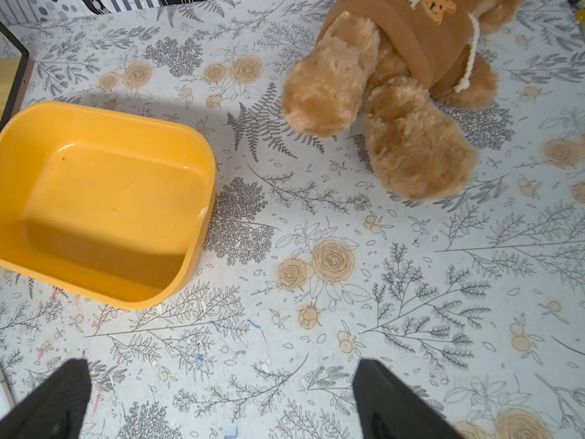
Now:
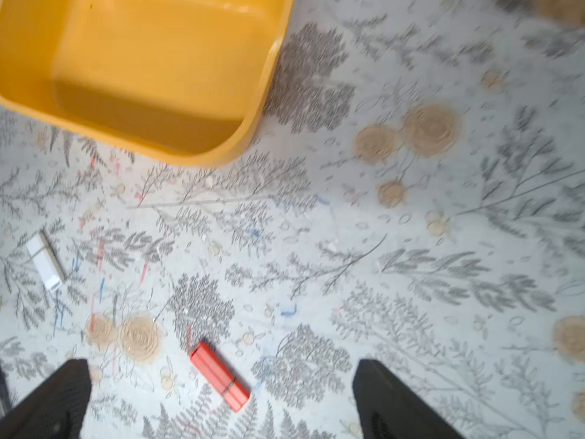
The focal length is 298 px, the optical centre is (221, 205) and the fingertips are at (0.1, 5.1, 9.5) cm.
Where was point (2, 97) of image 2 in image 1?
out of view
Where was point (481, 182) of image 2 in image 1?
[375, 304]
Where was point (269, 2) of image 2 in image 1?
[203, 166]
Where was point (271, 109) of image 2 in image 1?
[210, 245]
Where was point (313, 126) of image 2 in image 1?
[244, 259]
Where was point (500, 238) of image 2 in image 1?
[395, 353]
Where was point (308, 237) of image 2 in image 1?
[244, 359]
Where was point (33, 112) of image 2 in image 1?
[3, 263]
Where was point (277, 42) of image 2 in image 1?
[208, 195]
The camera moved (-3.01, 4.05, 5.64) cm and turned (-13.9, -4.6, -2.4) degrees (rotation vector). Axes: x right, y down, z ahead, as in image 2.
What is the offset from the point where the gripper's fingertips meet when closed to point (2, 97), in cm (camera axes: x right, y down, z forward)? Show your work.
Match in image 1: out of view, so can't triangulate
Depth by eye ≈ 24.3 cm
Right of the camera ≈ -17.9 cm
Down from the camera ≈ -8.2 cm
From the fingertips = (right, down, depth) − fingertips = (-17.9, -8.2, 24.3) − (0.1, 5.1, 9.5) = (-18.0, -13.3, 14.8) cm
Is that point where the fingertips would close? no
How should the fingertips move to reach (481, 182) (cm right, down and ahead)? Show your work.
Match in image 1: (375, 304)
Lens distortion: small
Corrected for the turn = (375, 304) rotated by (13.9, 4.6, 2.4) degrees = (395, 238)
Shift in x = 395 − 481 = -86 px
Pixels from centre = 395 − 221 = 174 px
Depth = (focal length × move right − pixels from centre × move ahead) ÷ shift = (298 × (-3.01) − 174 × 5.64) ÷ (-86) = (-896.98 − 981.36) ÷ (-86) = -1878.34 ÷ (-86) = 21.8 cm
Right of the camera = (x − centre x) × depth ÷ focal length = (481 − 221) × 21.8 ÷ 298 = 19.0 cm
Down from the camera = (y − centre y) × depth ÷ focal length = (182 − 205) × 21.8 ÷ 298 = -1.7 cm
From the fingertips = (right, down, depth) − fingertips = (19.0, -1.7, 21.8) − (0.1, 5.1, 9.5) = (18.9, -6.8, 12.3) cm
Is that point where the fingertips would close? no
